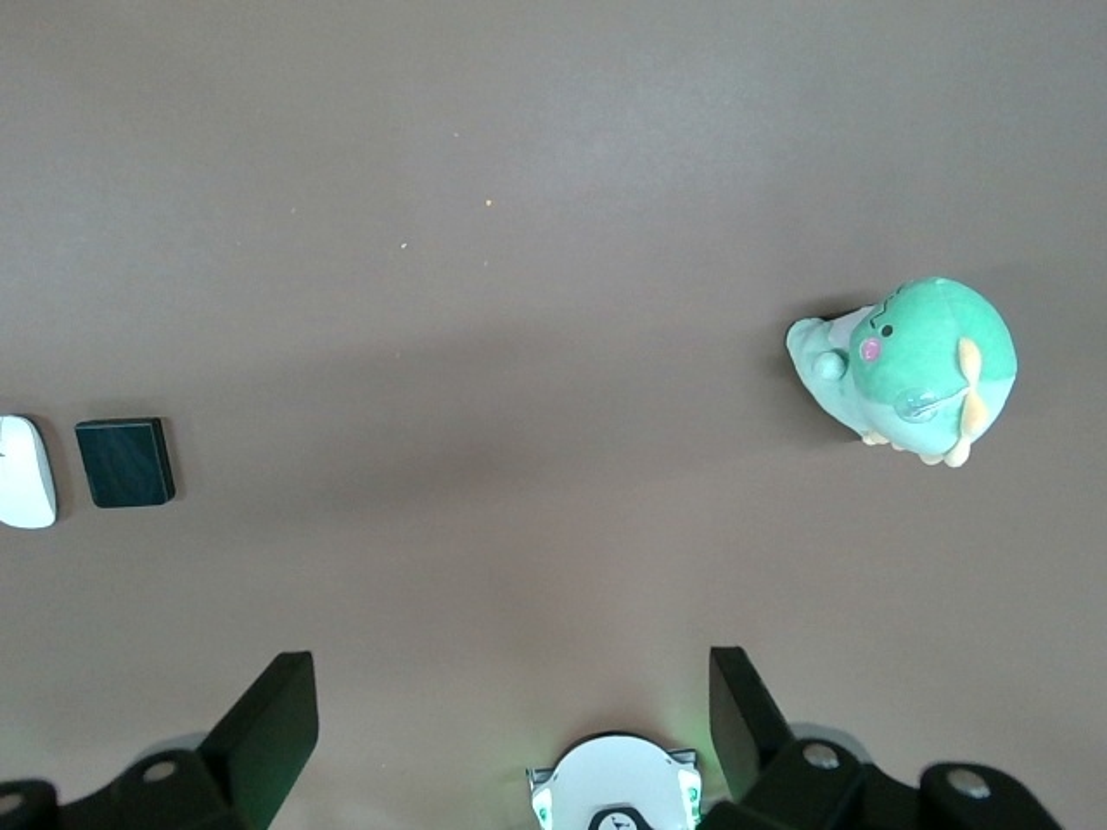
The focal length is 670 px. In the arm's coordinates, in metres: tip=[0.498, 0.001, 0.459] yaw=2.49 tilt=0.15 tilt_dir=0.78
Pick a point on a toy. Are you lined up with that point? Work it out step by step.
Toy: pixel (912, 370)
Going straight down, the gripper lands at: (550, 349)
Error right in the picture ≈ 0.245 m
Error up in the picture ≈ 0.010 m (as if seen from straight overhead; perspective puts the point's pixel below the landing spot)
Picture right, in the arm's axes = (cos(yaw), sin(yaw)) = (cos(2.49), sin(2.49)) = (-0.795, 0.606)
Picture up, in the arm's axes = (-sin(yaw), cos(yaw)) = (-0.606, -0.795)
Move = error right × picture right + error up × picture up = 0.245 × (-0.795, 0.606) + 0.010 × (-0.606, -0.795) = (-0.201, 0.141) m
New position = tip + move = (0.498, 0.001) + (-0.201, 0.141) = (0.297, 0.142) m
Length of the move = √((-0.201)² + 0.141²) = 0.246 m
Lined up (within 0.02 m)? 0.246 ≥ 0.02, so no
